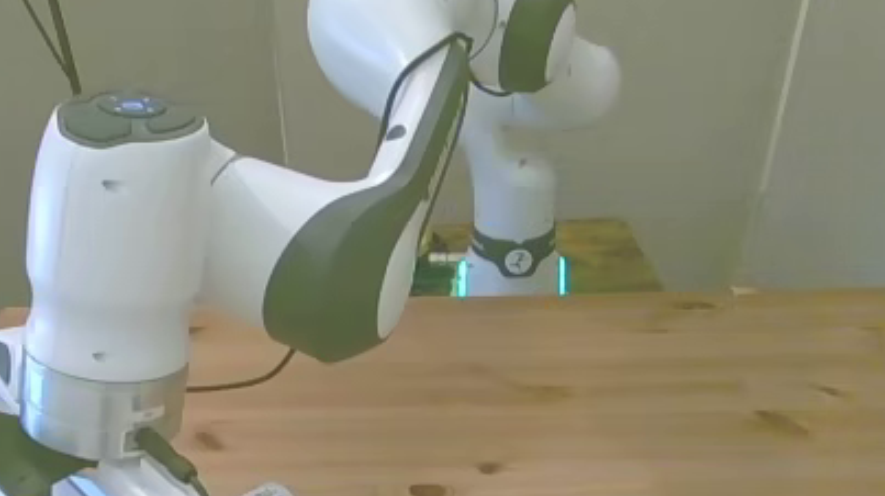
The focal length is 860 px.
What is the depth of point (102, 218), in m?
0.396
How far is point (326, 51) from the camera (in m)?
0.609
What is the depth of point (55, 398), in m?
0.437
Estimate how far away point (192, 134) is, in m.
0.410
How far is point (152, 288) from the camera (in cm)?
41.9
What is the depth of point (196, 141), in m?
0.412
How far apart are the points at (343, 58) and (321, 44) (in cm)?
2.4
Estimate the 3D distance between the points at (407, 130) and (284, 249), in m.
0.125
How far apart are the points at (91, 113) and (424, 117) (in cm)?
21.1
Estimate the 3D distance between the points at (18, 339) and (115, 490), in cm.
11.0
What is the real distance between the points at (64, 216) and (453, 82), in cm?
27.7
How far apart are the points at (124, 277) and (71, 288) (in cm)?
2.6
